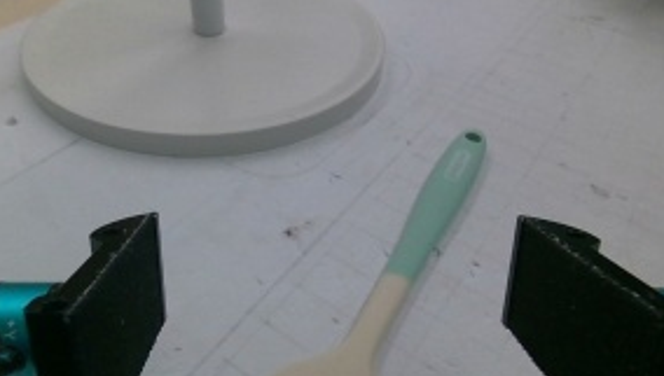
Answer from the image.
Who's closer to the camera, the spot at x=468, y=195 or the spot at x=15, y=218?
the spot at x=15, y=218
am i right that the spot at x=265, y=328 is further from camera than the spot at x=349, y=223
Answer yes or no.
no
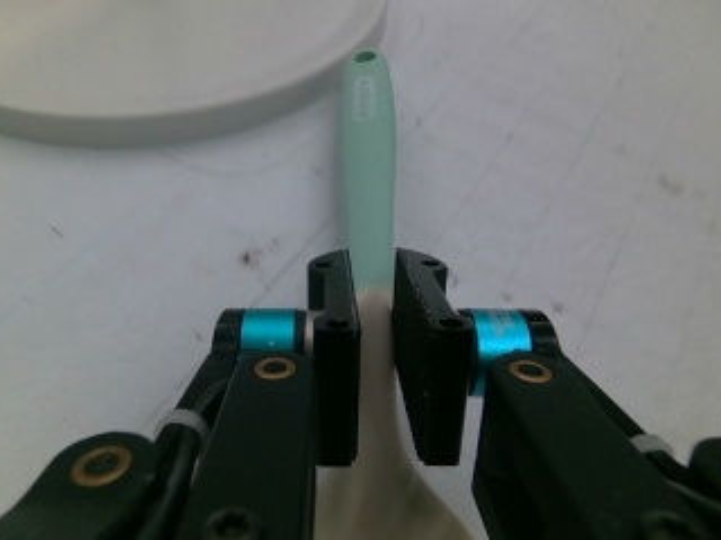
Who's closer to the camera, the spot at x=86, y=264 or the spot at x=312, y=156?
the spot at x=86, y=264
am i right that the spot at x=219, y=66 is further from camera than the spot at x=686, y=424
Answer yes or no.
yes
